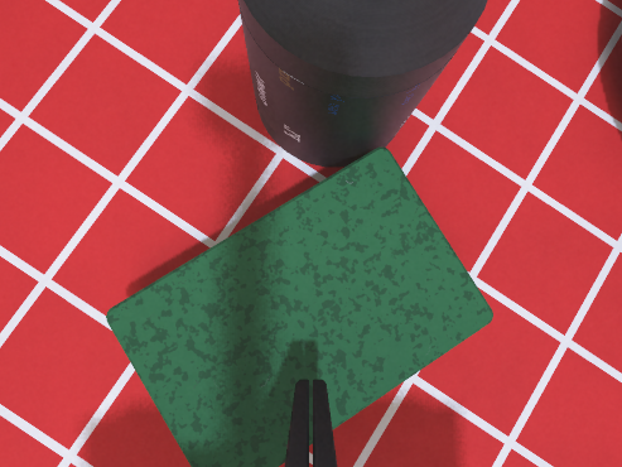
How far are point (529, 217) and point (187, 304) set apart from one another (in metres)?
0.139

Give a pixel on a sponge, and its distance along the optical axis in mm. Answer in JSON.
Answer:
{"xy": [295, 316], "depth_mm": 169}

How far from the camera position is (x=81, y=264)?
195mm

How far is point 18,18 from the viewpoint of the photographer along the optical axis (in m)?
0.204

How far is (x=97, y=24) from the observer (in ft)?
0.672

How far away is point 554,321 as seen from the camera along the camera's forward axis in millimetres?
201

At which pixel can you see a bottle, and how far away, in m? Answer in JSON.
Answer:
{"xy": [353, 20], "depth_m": 0.104}

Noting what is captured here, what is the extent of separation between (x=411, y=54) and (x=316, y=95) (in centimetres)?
2.9

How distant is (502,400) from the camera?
0.647ft

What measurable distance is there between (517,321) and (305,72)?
138 millimetres

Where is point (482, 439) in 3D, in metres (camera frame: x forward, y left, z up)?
(0.195, -0.066, -0.080)

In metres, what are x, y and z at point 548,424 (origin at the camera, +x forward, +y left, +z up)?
(0.197, -0.093, -0.075)

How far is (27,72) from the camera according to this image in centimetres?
20.2

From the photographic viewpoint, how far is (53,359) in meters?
0.191

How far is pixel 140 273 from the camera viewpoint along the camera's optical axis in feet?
0.642

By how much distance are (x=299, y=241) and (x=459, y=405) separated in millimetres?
92
